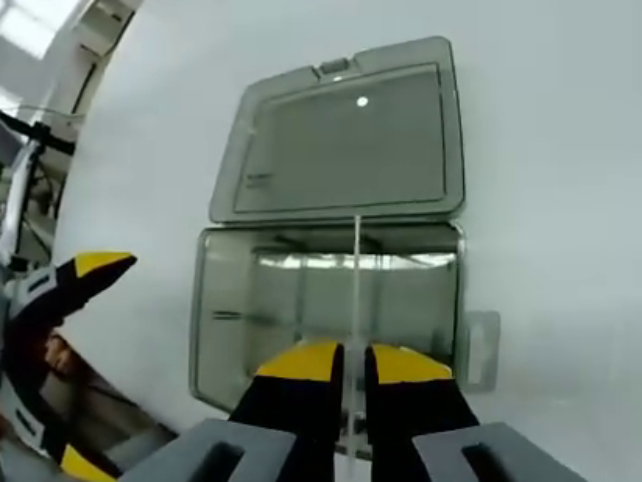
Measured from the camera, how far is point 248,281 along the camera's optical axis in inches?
9.31

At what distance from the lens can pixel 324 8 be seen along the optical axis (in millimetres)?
260

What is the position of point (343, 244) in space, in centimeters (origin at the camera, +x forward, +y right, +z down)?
(19.3, 1.3, 0.2)

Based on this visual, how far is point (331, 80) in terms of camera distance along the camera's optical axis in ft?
0.675

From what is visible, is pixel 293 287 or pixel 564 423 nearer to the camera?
pixel 564 423

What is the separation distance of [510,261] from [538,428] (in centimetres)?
9.7

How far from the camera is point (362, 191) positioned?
177mm

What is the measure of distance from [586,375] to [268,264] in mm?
212

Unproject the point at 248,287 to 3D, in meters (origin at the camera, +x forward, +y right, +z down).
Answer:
(0.236, -0.053, 0.035)

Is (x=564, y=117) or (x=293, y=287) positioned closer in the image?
(x=564, y=117)

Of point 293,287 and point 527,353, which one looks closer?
point 527,353

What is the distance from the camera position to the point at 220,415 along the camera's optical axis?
0.234 metres

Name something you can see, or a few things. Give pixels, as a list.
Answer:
- clear divider (357, 267)

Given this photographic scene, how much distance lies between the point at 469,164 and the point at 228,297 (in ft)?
0.585

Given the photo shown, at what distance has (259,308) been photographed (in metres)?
0.229

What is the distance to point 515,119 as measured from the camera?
161 mm

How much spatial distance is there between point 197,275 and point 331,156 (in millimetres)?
114

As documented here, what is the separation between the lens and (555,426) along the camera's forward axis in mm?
123
